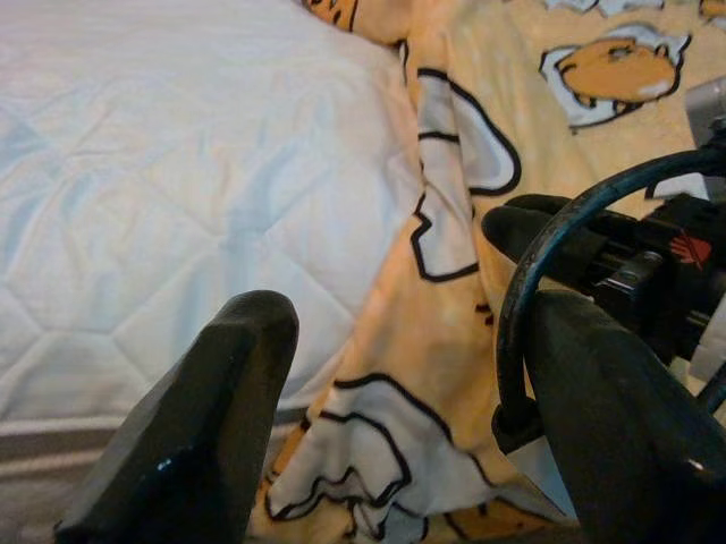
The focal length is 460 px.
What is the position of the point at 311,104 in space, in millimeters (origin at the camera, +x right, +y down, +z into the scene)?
(-49, -145, 398)

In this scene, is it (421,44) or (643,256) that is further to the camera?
(421,44)

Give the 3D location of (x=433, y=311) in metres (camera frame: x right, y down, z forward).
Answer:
(0.039, 0.023, 0.278)

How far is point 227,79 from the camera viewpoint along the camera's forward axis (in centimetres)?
41.8

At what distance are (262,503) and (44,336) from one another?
0.183m

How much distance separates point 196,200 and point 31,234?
0.101 m

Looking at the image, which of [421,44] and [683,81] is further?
[683,81]

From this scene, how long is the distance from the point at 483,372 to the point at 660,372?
0.736 ft

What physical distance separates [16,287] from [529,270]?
29.2 cm

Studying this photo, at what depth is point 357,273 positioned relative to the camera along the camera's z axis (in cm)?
30.0

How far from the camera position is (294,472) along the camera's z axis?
30.5 cm

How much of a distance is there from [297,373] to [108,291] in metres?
0.124

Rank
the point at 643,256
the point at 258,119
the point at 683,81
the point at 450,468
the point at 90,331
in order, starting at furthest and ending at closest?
the point at 683,81, the point at 258,119, the point at 450,468, the point at 90,331, the point at 643,256

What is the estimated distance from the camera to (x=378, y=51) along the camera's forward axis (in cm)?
47.2

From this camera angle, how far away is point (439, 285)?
0.282m

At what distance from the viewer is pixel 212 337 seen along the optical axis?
77 millimetres

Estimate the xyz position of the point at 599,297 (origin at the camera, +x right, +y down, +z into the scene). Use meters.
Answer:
(0.073, 0.008, 0.146)

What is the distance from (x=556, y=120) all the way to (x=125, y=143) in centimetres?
31.6

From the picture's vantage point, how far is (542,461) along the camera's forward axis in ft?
0.323

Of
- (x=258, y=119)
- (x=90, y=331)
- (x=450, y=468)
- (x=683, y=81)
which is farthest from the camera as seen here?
(x=683, y=81)

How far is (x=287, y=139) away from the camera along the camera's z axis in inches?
14.28

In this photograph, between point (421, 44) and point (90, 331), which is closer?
point (90, 331)

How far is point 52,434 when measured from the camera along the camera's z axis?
10.49 inches
